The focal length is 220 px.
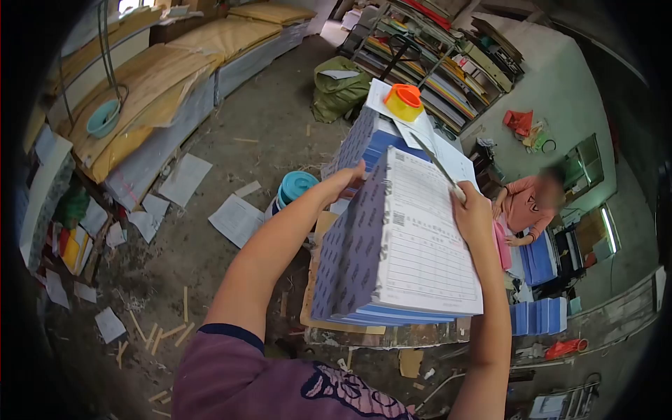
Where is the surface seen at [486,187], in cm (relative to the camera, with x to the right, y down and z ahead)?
(167.7, -33.0, 214.1)

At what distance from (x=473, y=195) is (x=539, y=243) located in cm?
152.4

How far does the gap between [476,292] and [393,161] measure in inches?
10.15

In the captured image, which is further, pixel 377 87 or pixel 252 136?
pixel 252 136

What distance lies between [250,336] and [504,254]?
1.379 meters

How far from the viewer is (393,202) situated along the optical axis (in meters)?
0.303

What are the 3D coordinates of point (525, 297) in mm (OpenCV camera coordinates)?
(1318, 599, 1058)

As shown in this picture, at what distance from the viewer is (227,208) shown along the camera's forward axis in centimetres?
133.9

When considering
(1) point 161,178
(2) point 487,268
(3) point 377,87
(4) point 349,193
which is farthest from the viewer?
(1) point 161,178

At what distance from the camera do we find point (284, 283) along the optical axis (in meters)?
1.298

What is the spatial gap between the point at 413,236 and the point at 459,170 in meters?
0.646

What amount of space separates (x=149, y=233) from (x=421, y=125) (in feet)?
5.443

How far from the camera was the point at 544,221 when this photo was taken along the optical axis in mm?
984

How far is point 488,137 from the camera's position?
6.685 ft

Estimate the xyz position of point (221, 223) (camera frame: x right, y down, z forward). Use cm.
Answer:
(-81.6, 5.6, 125.5)

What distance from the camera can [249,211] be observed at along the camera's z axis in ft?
4.497

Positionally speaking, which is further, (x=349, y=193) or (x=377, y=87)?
(x=377, y=87)

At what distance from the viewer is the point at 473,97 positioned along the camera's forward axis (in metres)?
2.147

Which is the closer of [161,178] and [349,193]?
[349,193]

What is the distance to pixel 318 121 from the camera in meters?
2.093

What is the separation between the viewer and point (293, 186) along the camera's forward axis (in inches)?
41.10

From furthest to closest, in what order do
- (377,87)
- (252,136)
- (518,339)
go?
(252,136), (518,339), (377,87)

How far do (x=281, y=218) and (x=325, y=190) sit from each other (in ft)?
0.370
